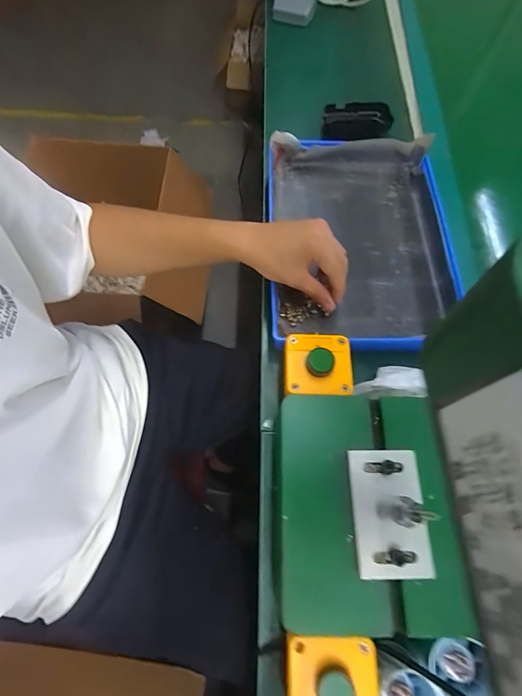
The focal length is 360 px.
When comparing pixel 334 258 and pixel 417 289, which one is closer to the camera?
pixel 334 258

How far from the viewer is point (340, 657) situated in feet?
0.911

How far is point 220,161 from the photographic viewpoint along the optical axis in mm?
1450

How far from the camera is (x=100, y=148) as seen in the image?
3.674 feet

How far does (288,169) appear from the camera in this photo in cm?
54.6

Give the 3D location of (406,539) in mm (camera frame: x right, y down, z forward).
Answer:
(120, 159, 294)

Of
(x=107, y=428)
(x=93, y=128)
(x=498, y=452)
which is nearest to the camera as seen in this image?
(x=498, y=452)

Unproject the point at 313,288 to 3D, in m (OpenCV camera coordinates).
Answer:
(0.059, -0.067, 0.403)

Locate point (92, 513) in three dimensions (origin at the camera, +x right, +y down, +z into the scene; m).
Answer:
(-0.176, 0.173, 0.371)

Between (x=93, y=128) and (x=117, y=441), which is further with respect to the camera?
(x=93, y=128)

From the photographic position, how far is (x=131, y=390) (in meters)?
0.504

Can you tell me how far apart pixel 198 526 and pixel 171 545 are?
0.043 meters

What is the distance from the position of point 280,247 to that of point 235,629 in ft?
1.541

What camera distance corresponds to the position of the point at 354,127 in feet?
1.961

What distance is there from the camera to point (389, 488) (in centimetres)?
31.1

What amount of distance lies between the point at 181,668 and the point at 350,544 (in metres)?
0.602

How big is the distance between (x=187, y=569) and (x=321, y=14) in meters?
1.030

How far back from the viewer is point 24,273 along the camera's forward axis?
318mm

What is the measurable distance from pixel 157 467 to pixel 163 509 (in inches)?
2.53

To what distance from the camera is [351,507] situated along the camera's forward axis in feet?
1.017

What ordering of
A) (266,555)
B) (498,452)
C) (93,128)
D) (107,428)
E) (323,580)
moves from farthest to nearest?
(93,128), (107,428), (266,555), (323,580), (498,452)

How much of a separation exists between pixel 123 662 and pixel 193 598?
35.3cm

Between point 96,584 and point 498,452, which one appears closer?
point 498,452
